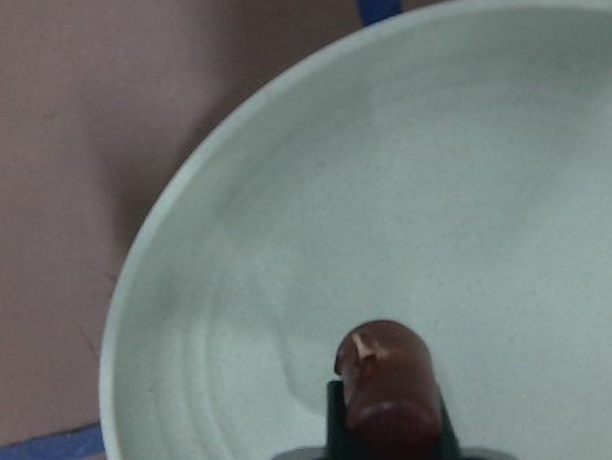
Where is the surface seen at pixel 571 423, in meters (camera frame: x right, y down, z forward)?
(0.080, 0.058, 0.194)

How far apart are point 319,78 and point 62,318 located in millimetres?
97

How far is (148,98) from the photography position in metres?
0.154

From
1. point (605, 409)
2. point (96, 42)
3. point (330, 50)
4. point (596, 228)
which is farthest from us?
point (605, 409)

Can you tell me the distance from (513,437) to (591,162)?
0.284ft

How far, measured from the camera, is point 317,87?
5.32 inches

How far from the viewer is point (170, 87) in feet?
0.503

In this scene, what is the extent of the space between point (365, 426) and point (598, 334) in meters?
0.089

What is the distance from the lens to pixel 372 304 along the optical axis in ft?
0.574

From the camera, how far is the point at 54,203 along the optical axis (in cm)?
16.3

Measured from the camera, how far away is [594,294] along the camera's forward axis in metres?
0.178

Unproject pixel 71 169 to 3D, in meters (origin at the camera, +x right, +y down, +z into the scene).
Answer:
(-0.058, -0.015, 0.160)

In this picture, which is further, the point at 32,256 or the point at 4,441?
the point at 4,441

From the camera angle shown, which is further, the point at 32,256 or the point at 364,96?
the point at 32,256

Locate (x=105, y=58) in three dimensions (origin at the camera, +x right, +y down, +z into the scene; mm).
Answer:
(-47, -40, 150)

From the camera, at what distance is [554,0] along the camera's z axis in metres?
0.125

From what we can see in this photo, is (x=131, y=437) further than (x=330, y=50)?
Yes

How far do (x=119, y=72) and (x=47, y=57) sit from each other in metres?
0.016

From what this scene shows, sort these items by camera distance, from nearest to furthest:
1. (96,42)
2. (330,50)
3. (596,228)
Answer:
(330,50), (96,42), (596,228)

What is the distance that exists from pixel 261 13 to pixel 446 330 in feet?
0.324

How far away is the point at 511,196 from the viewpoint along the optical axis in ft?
0.544

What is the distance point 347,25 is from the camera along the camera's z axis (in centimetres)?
15.0
